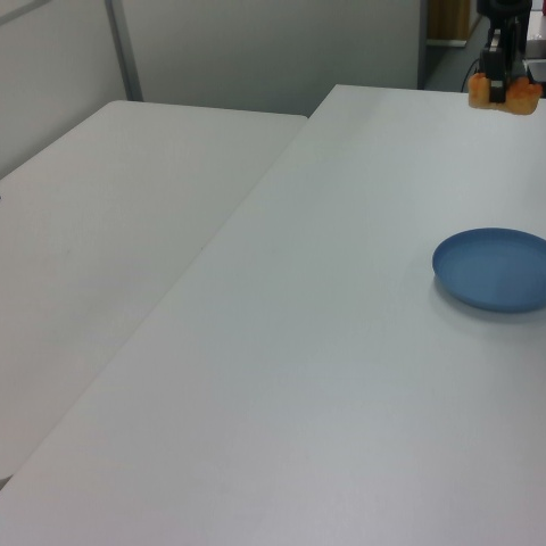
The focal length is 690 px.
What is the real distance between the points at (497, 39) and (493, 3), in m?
0.046
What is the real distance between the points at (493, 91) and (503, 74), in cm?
4.1
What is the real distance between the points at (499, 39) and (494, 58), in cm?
2.9
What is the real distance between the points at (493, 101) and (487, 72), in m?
0.065
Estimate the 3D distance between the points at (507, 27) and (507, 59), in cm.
4.5
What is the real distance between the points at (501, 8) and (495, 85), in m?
0.117
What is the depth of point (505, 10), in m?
0.935
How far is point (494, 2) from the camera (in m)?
0.935
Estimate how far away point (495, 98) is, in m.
1.024
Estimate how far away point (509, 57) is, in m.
0.983
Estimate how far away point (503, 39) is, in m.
0.953
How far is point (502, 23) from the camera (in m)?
0.945
